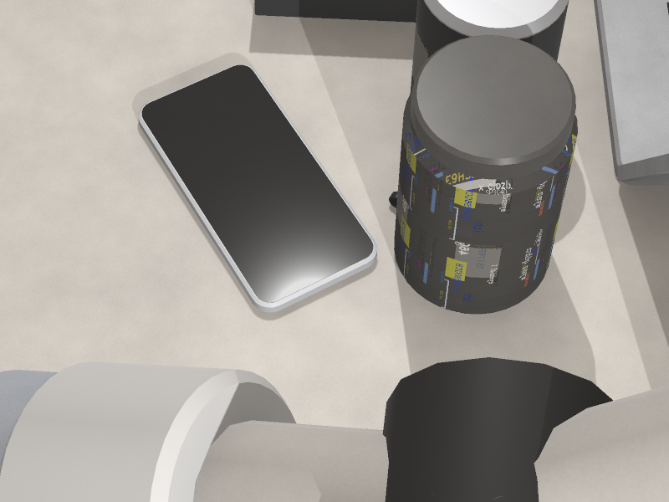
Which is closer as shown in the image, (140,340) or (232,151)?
(140,340)

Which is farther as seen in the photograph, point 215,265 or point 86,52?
point 86,52

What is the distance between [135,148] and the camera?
34.76 inches

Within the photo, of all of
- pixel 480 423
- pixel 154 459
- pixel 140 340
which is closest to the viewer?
pixel 480 423

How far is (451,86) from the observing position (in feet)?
2.433

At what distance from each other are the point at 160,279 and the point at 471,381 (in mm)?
484

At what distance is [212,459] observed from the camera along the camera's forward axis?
0.399 meters

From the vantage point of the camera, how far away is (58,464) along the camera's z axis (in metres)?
0.404

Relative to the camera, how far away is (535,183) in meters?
0.737

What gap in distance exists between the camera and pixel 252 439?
400 mm

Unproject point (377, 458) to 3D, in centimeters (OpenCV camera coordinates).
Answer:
(1.0, 4.7, 37.9)

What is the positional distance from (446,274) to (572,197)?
4.23 inches

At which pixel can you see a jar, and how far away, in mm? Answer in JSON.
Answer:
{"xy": [483, 172], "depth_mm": 727}

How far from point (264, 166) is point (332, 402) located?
139 mm

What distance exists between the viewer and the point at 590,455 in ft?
1.154

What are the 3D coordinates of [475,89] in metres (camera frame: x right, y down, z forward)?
(0.063, -0.072, 0.741)

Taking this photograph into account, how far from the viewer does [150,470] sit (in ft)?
1.277

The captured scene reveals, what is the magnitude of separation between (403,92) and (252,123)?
3.42 inches
